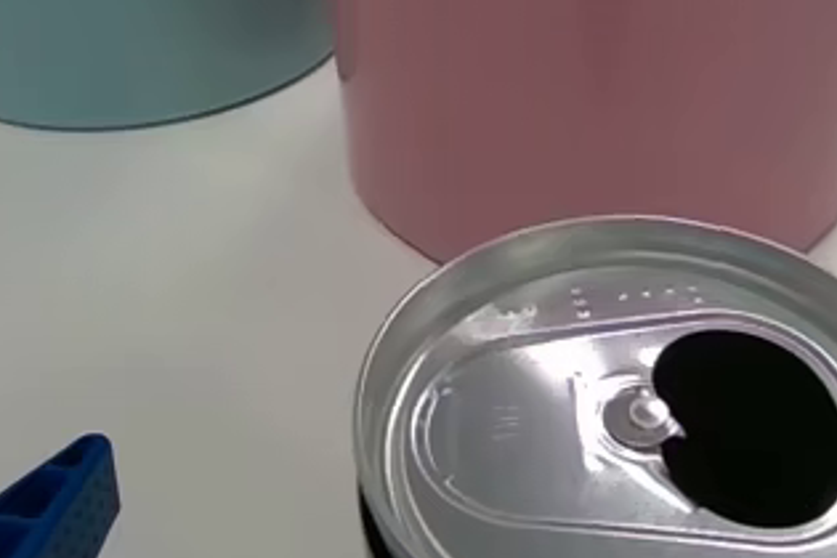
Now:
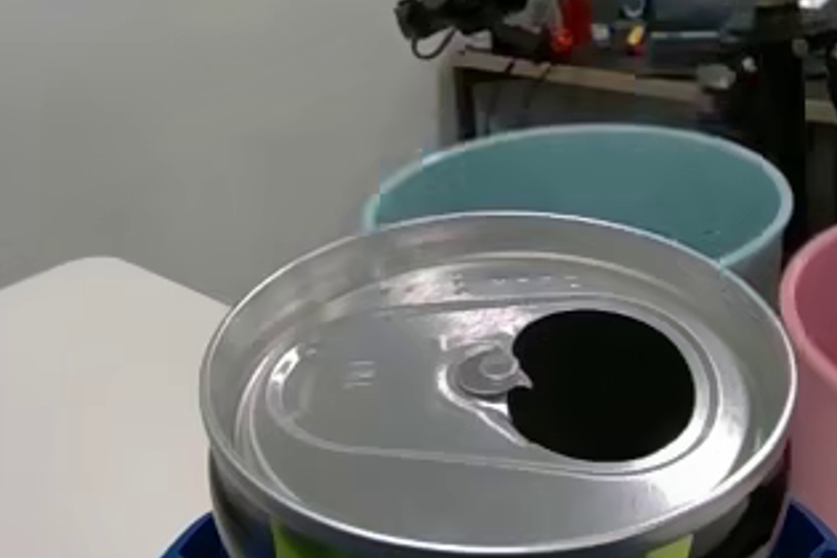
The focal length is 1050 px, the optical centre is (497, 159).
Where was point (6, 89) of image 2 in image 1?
out of view
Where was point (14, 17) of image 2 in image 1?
out of view
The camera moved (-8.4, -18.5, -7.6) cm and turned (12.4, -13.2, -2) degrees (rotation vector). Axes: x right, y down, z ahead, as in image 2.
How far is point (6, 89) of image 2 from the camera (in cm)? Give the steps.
In image 1: out of view, so can't triangulate
Estimated depth: about 136.1 cm
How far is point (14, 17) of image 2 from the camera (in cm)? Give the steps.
In image 1: out of view, so can't triangulate
Estimated depth: about 135.1 cm
